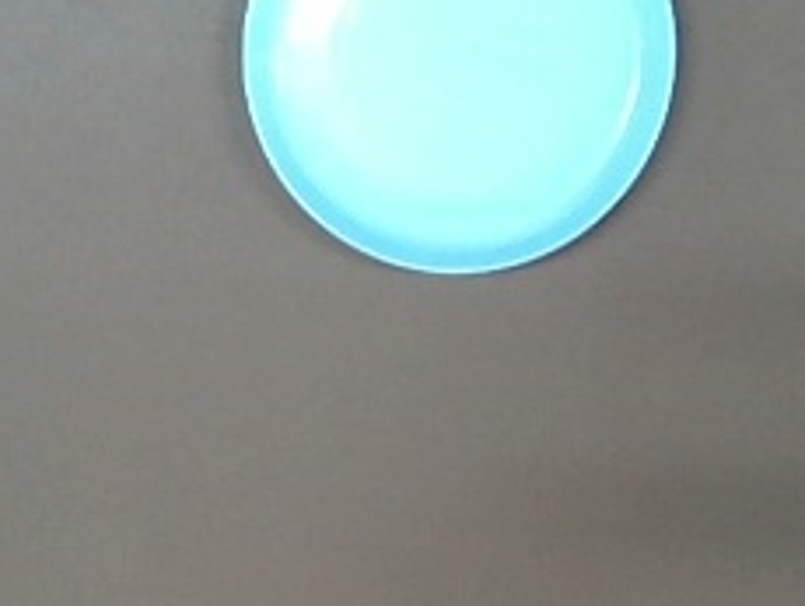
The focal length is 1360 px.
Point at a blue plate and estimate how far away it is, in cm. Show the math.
Pixel: (463, 19)
Endpoints: (246, 52), (673, 52)
Span in pixels = 673 - 246 = 427 px
Physical span ~ 18.4 cm
Depth = focal length * physical span / span in pixels = 1360 * 18.4 / 427 = 58.6 cm
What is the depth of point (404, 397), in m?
0.630
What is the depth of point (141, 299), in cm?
62.7
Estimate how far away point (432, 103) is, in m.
0.593
